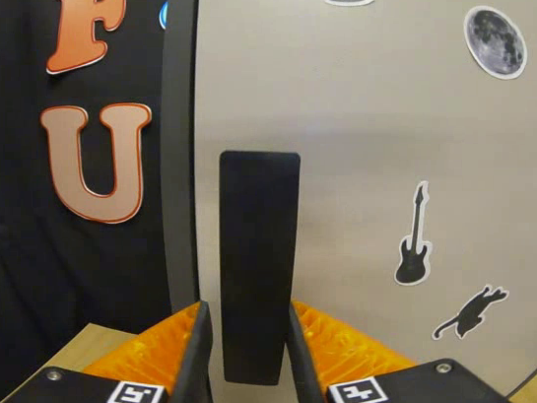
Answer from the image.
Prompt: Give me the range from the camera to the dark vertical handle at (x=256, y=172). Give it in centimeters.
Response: Looks like 10.7 cm.

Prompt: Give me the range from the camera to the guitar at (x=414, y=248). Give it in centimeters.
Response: Looks like 13.9 cm.

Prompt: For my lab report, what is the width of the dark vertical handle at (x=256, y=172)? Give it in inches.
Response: I'd put it at 1.1 in.

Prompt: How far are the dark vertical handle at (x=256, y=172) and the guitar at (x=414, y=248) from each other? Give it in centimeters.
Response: roughly 10.1 cm

